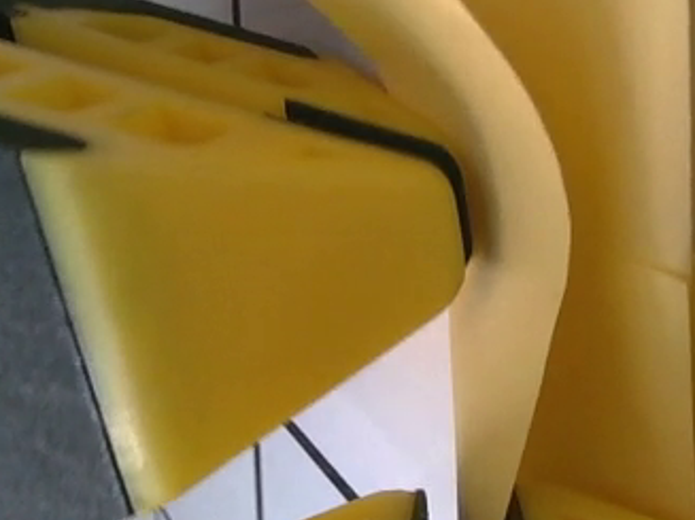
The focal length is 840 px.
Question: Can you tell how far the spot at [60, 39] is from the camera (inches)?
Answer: Roughly 4.3 inches

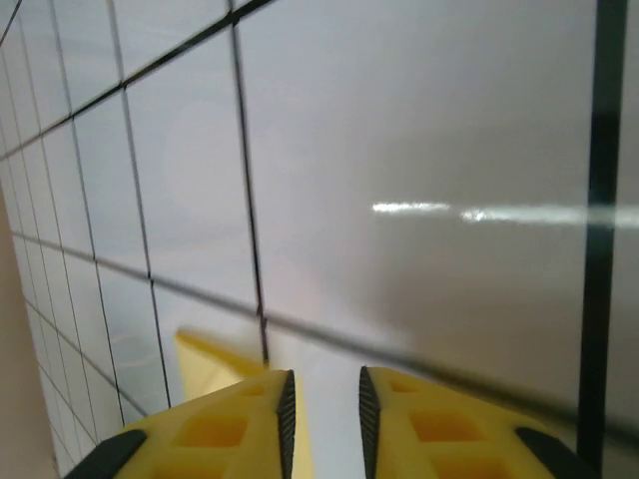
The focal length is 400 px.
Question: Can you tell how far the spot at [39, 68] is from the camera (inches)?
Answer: Roughly 11.9 inches

